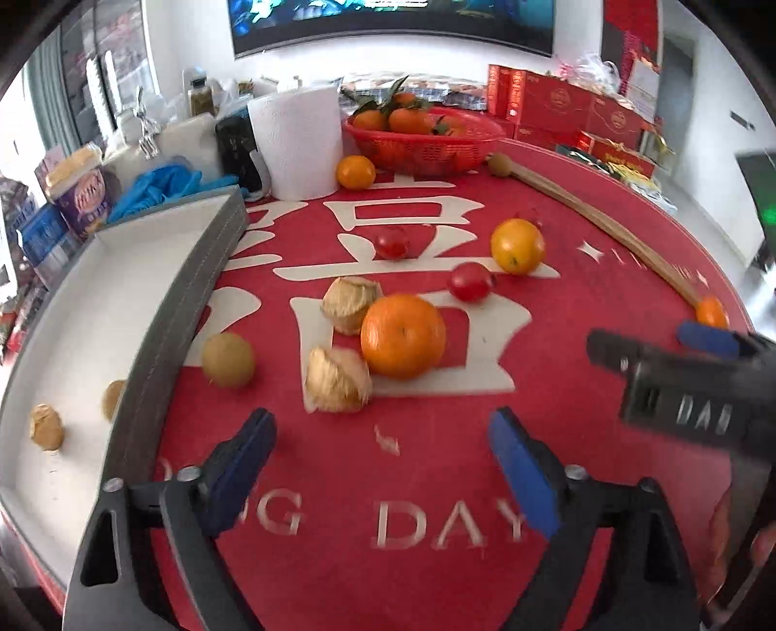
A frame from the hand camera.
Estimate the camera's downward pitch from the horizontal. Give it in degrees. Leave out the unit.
50
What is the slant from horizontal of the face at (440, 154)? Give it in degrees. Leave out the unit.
63
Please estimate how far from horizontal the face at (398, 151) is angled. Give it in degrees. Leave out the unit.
63
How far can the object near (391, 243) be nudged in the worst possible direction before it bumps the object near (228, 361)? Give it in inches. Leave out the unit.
4
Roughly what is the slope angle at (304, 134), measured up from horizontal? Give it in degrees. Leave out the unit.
88
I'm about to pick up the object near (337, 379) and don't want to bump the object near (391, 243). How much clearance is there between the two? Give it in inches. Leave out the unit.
3
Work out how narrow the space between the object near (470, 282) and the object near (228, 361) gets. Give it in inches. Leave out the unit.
4
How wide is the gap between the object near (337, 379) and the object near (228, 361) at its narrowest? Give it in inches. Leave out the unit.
1
